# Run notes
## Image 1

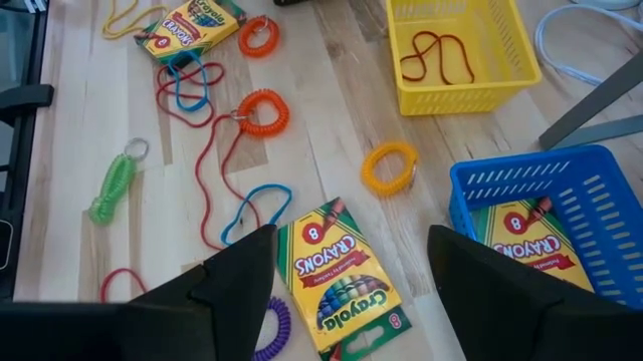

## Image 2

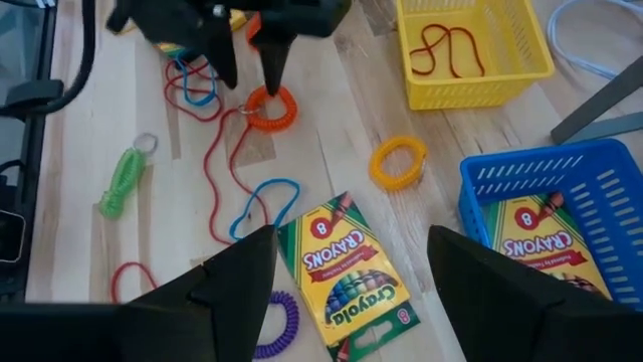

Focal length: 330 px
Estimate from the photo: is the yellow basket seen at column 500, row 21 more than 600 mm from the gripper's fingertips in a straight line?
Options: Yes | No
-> No
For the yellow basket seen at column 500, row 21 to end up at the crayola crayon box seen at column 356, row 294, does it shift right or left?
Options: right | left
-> left
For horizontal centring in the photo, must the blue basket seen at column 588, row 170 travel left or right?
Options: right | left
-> left
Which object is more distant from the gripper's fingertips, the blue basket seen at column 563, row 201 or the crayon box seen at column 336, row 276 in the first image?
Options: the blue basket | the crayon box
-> the blue basket
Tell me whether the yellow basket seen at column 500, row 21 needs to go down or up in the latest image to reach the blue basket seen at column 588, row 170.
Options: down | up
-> down
